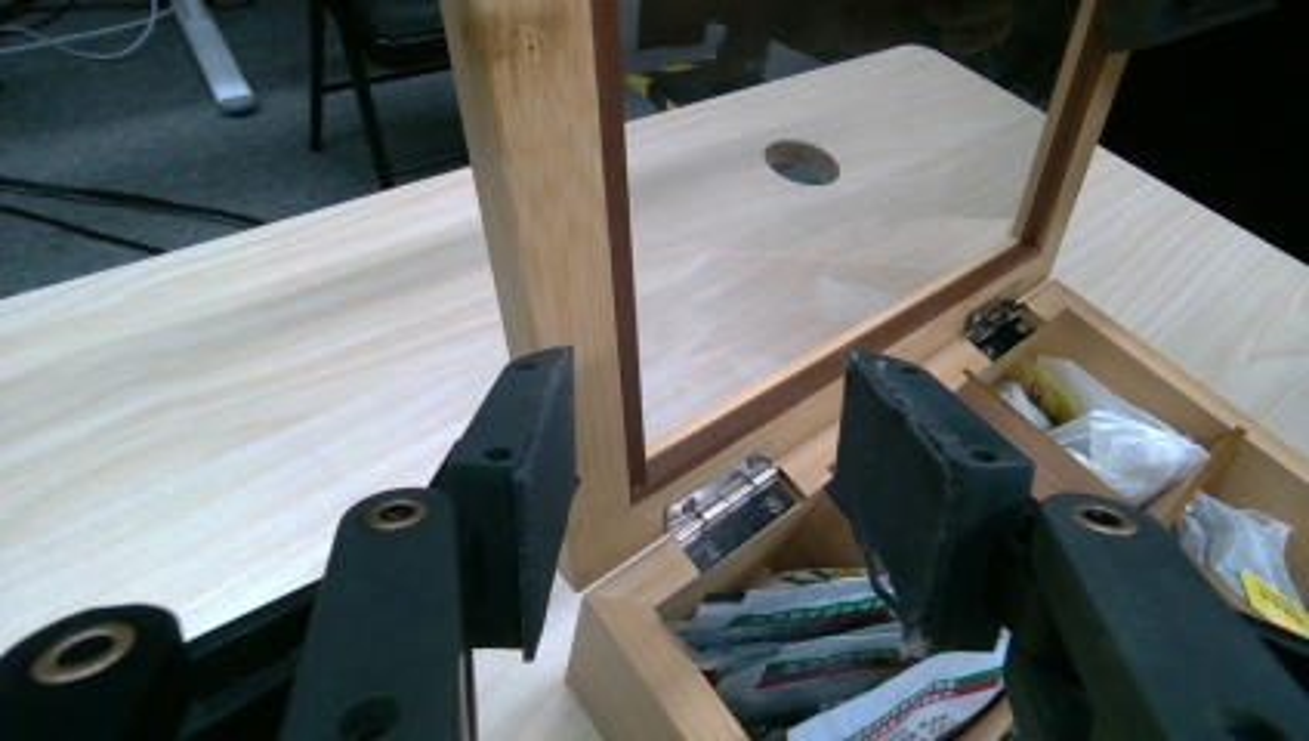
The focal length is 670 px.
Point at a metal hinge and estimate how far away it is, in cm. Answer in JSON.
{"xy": [720, 517], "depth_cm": 17.7}
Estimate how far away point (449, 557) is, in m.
0.06
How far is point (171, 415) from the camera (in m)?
0.25
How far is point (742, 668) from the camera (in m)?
0.15
